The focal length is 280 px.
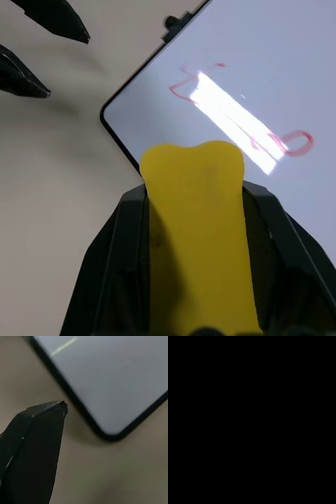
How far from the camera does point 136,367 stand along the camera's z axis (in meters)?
0.16

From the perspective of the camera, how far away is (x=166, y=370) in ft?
0.54

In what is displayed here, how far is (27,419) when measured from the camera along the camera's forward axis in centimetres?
7.9

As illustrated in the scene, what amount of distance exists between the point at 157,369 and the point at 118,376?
27mm

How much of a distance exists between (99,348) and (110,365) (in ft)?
0.04

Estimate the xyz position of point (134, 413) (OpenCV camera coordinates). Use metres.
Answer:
(0.029, -0.004, 0.160)

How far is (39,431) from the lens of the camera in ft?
0.26

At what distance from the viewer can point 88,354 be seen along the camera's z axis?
0.15 m

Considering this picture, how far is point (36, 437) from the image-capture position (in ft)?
0.26

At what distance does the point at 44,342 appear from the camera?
0.473ft

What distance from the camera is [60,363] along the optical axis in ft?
0.48

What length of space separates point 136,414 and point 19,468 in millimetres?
102

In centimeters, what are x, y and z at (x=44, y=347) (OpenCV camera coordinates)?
(-2.0, -3.7, 14.4)

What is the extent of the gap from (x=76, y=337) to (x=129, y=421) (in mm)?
54

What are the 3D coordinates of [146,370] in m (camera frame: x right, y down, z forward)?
(0.036, -0.029, 0.163)

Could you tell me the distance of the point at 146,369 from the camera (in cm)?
16.2
